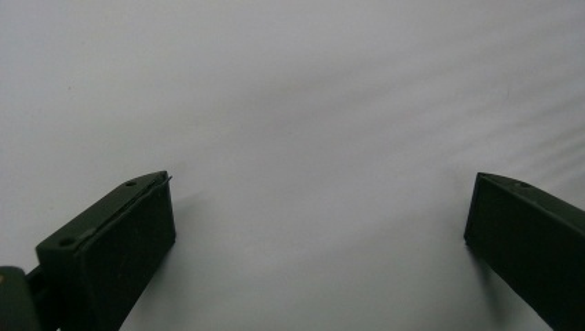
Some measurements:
1. i need the depth for the surface at (549, 304)
Reply in plain English.
6.2 cm.
2. The surface at (340, 127) closer than 6.5 cm to the lens? True or false?
false
3. Please report the distance between the lens and the surface at (428, 253). Reply in plain English.
Looks like 9.4 cm.
4. Which of these is closer to the viewer: the surface at (497, 170) or the surface at (149, 191)? Reply in plain English.
That's the surface at (149, 191).
5. Of the two, the surface at (69, 311) and the surface at (60, 189), which one is farther back? Reply in plain English.
the surface at (60, 189)
6. Find the real distance, not the image one, between the surface at (497, 170) and the surface at (60, 189). Reply in plain English.
About 15.4 cm apart.
7. I want to know how far the surface at (69, 311) is from the surface at (149, 191). Reply in plain English.
Roughly 2.9 cm in a straight line.
8. Please give distance of the surface at (428, 253) from the surface at (340, 127). Reply in plain English.
I'd say 5.2 cm.
